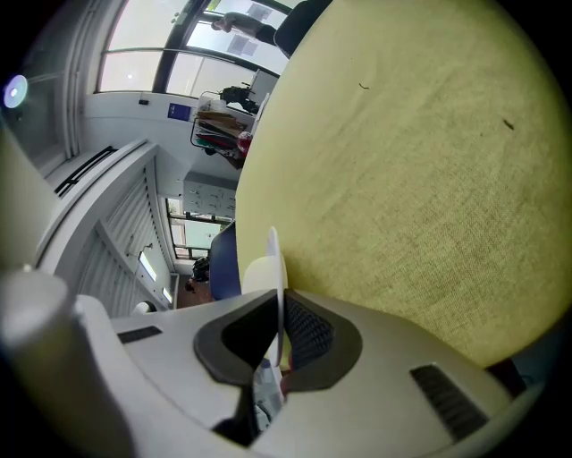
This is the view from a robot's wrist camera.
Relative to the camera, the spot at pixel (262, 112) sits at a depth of 146.5 centimetres.
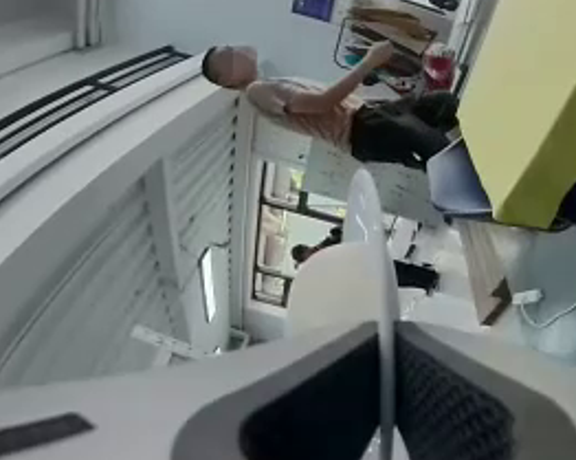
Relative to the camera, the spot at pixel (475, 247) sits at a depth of 247.0 centimetres.
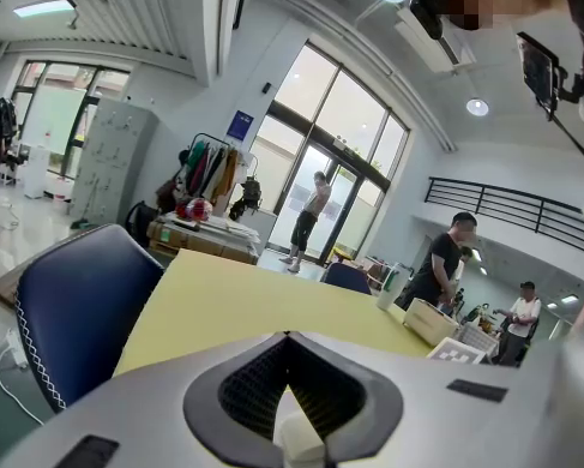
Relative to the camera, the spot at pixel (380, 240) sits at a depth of 445.7 centimetres.
